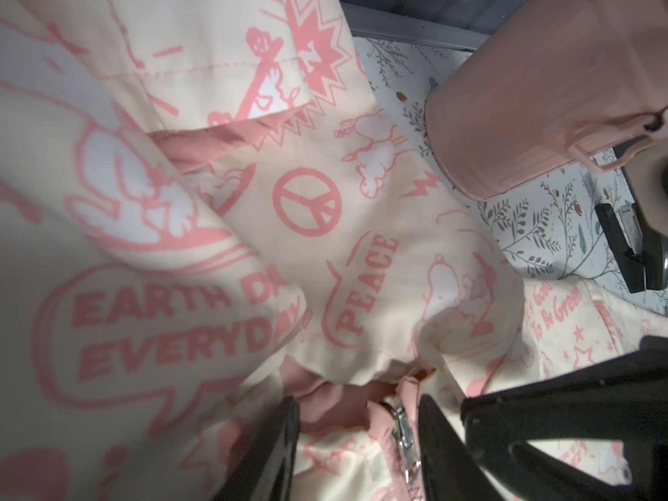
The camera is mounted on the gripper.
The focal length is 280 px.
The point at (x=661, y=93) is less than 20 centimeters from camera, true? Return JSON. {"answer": true}
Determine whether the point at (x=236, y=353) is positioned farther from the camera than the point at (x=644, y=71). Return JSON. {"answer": false}
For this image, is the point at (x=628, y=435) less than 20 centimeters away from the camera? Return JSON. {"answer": true}
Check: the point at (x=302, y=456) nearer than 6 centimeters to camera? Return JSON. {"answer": false}
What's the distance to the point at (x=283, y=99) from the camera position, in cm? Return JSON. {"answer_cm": 10}
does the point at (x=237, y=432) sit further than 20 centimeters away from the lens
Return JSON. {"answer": false}
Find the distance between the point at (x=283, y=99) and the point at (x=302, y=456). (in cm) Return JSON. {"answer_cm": 12}
